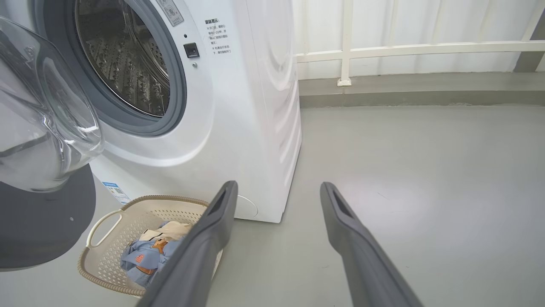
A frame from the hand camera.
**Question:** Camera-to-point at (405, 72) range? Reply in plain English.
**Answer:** The depth is 114.8 cm.

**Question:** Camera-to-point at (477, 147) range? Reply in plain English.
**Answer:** The depth is 69.1 cm.

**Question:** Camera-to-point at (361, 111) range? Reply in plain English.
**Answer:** The depth is 102.4 cm.

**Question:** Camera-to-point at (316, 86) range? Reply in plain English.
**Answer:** The depth is 115.9 cm.

